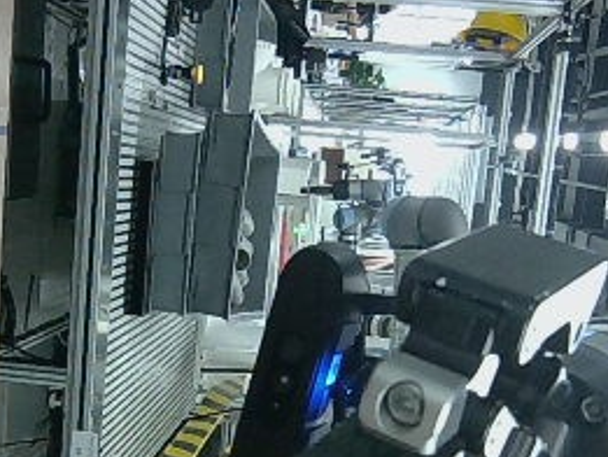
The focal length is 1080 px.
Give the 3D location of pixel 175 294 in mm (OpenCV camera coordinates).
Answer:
(-259, 134, 2170)

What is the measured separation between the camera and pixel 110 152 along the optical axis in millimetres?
1897

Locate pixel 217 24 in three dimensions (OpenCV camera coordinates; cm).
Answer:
(-19.9, -46.3, 253.7)

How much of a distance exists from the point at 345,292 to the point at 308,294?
13 millimetres

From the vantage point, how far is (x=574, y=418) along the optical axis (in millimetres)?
285

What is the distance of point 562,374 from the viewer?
278mm

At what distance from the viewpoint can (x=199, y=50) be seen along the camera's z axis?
2532 millimetres

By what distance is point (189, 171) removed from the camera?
2.168 meters

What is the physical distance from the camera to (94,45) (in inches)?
74.27

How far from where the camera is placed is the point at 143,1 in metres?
2.016

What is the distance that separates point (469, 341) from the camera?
22.9cm

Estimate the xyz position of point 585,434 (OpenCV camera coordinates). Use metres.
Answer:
(0.074, 0.054, 0.283)

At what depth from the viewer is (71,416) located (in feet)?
6.297
